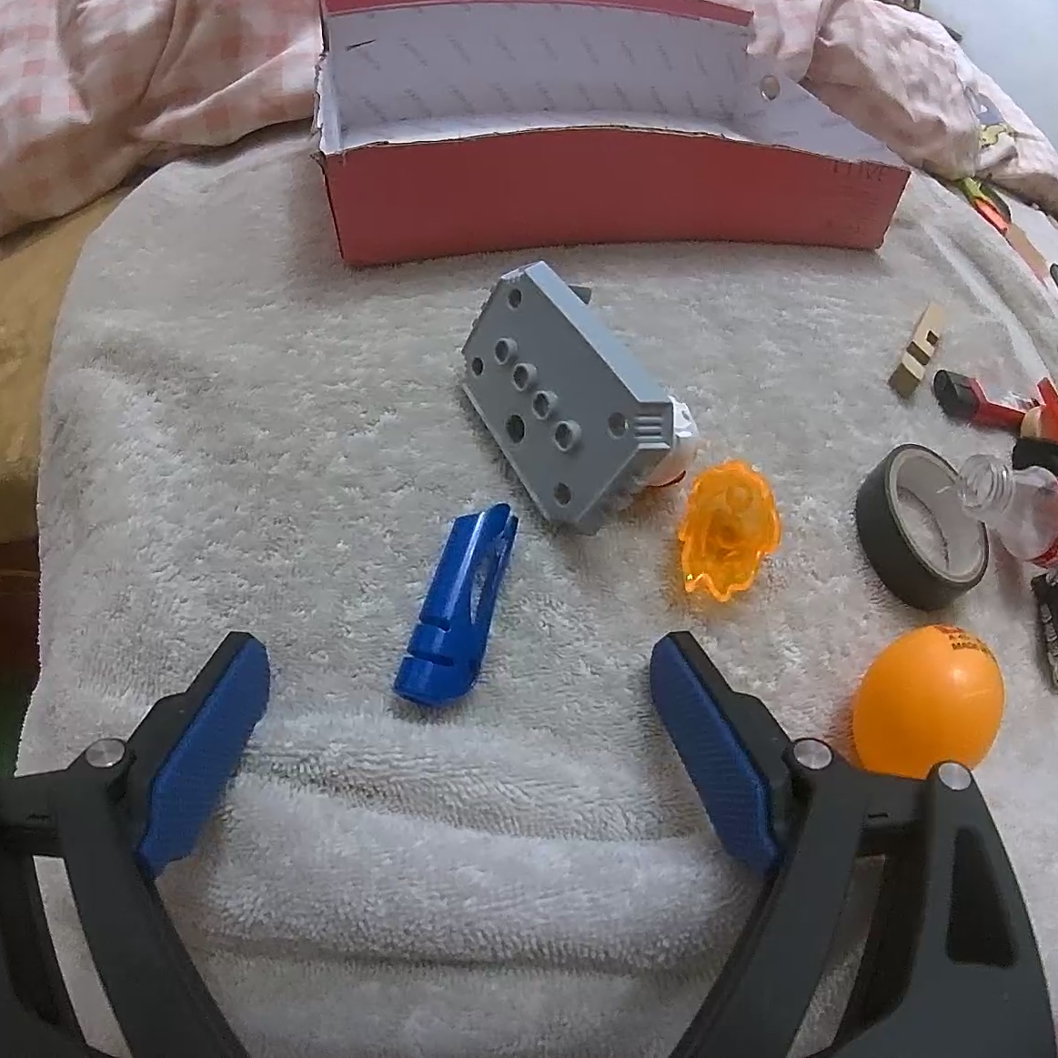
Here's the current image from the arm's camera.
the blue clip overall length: 4.8 centimetres
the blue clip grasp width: 1.6 centimetres
